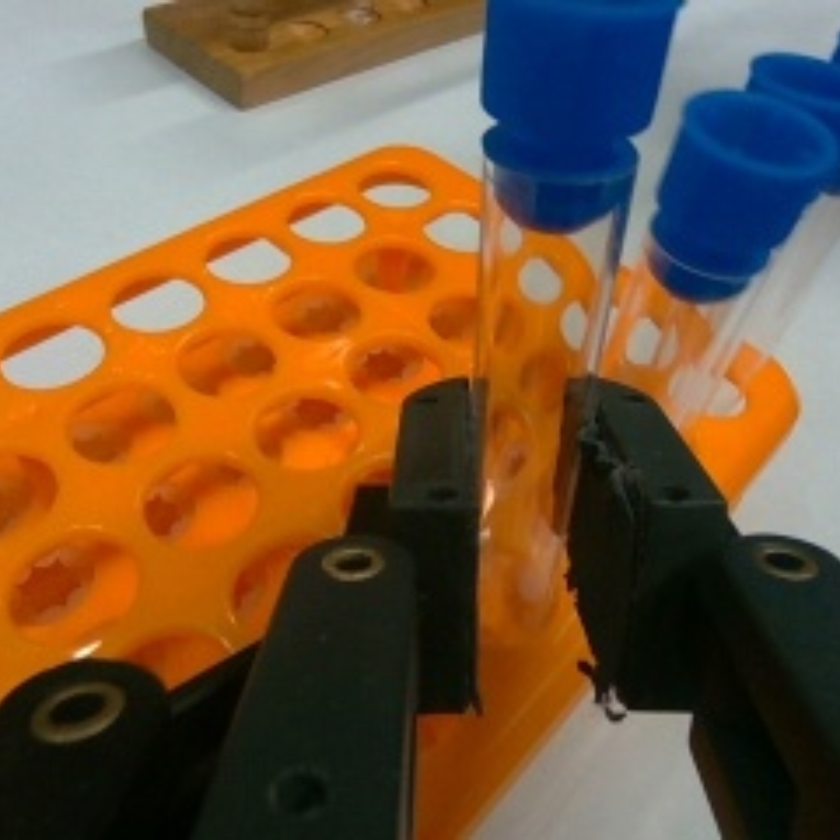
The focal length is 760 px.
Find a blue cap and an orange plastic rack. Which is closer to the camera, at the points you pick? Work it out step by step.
Blue cap: pixel (754, 162), depth ≈ 7.5 cm
Orange plastic rack: pixel (47, 498), depth ≈ 12.4 cm
Depths: 7.5 < 12.4
Closer to the camera: blue cap
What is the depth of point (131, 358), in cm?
14.2
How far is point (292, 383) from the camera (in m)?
0.14
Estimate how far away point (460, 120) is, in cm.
31.4
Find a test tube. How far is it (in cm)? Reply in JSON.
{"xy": [572, 50], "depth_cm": 5.8}
